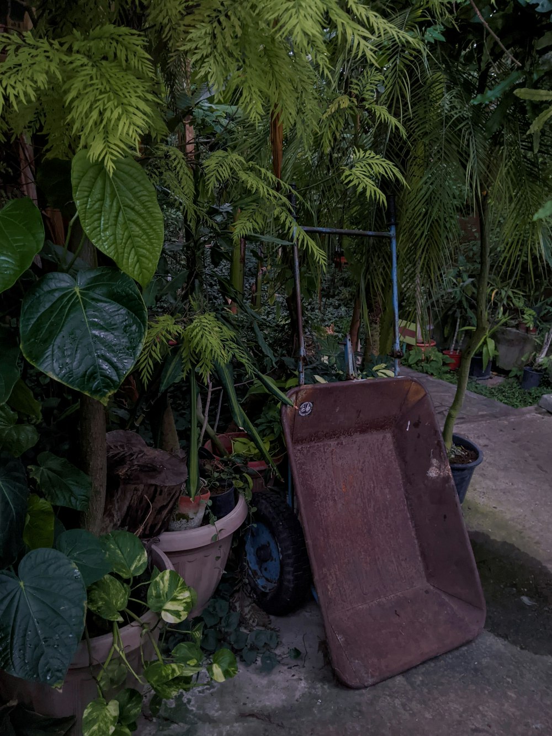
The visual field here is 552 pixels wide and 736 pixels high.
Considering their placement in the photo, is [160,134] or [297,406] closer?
[160,134]

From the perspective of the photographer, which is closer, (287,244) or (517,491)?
(287,244)

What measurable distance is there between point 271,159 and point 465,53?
796 millimetres

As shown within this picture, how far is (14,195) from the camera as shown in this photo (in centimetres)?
129

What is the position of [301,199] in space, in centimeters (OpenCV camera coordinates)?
(8, -52, 153)

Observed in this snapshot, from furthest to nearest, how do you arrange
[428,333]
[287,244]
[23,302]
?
[428,333]
[287,244]
[23,302]

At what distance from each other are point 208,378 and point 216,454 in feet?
1.51

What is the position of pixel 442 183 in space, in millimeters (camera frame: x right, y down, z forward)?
(567, -628, 1684)

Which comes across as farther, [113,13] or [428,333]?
[428,333]

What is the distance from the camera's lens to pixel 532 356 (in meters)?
4.12

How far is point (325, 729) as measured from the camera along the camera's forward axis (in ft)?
4.18

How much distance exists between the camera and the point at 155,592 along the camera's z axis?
1.11 metres

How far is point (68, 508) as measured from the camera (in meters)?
1.27

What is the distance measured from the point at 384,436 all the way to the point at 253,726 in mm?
953

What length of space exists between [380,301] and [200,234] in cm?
102

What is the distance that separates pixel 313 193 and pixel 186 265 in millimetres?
635

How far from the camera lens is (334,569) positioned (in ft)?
5.15

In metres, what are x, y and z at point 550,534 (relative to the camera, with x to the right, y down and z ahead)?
(1.18, 0.72, 2.14)

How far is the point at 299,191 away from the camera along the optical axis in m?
1.82

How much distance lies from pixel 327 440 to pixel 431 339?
10.0 feet

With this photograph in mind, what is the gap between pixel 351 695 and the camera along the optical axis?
1.37 m

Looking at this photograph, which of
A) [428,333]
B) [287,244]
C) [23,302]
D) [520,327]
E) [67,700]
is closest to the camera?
[23,302]

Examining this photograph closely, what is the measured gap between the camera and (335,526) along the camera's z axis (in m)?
1.61
